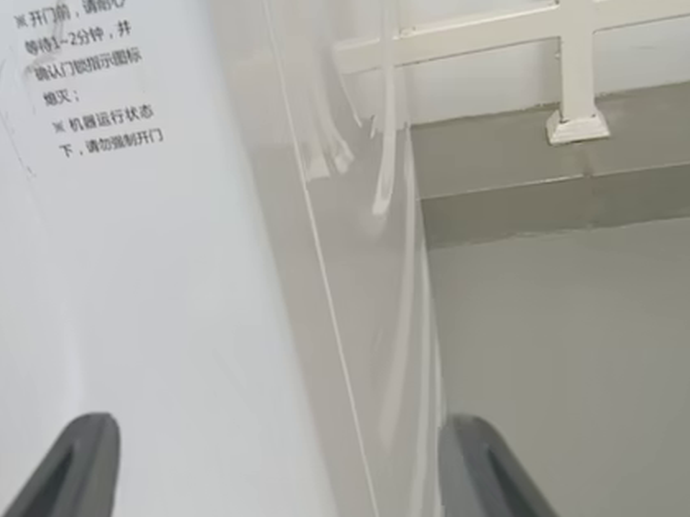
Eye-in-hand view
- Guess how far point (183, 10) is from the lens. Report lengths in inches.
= 6.9
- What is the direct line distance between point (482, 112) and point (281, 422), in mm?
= 852
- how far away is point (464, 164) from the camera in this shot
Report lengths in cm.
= 98.0
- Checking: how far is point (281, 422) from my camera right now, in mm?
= 229
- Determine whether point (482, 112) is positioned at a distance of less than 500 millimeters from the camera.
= No
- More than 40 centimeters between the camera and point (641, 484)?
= Yes
